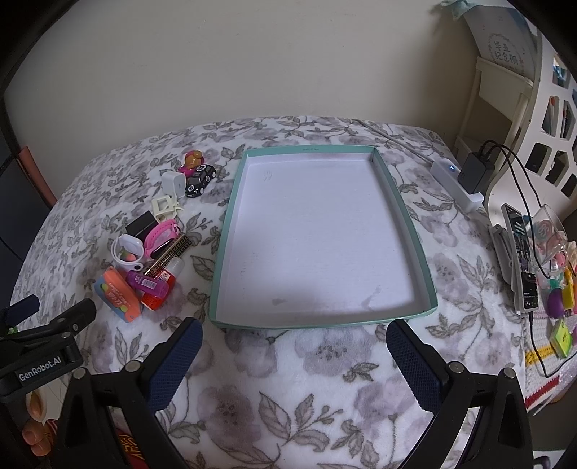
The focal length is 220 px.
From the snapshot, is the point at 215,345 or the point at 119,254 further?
the point at 119,254

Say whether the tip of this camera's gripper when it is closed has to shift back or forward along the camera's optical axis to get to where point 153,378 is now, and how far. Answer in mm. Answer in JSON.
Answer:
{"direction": "back", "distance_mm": 71}

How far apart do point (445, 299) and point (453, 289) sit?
2.2 centimetres

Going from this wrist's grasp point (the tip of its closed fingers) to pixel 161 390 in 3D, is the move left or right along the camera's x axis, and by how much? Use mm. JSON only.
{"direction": "left", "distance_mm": 51}

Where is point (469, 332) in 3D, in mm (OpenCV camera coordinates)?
(211, 93, 191)

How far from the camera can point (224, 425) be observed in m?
0.162

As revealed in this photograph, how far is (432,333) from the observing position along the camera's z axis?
199 mm

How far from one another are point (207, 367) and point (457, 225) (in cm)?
39.0

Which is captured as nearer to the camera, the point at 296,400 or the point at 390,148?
the point at 296,400

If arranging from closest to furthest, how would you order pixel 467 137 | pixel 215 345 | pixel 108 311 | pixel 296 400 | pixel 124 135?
pixel 296 400
pixel 215 345
pixel 108 311
pixel 467 137
pixel 124 135

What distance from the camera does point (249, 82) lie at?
0.431 metres

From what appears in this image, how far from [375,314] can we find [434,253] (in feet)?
0.414

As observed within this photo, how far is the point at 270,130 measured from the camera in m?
0.447

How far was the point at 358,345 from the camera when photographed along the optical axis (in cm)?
20.3

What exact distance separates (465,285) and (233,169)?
1.355 ft

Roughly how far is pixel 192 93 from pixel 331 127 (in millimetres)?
399

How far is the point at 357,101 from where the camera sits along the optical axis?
0.445 m

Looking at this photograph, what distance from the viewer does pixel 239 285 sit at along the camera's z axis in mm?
245

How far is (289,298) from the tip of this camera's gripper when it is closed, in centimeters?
10.5

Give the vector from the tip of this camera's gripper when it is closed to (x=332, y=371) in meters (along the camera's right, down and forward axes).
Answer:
(0.037, 0.076, 0.062)

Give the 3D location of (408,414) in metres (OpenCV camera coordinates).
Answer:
(0.115, 0.158, 0.155)

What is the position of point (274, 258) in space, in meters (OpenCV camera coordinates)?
(-0.021, 0.004, 0.263)

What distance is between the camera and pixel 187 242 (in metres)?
0.274

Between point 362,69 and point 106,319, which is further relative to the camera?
point 362,69

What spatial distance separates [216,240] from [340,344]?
0.202 metres

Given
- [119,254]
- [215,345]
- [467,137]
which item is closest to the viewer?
[215,345]

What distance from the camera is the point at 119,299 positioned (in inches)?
8.01
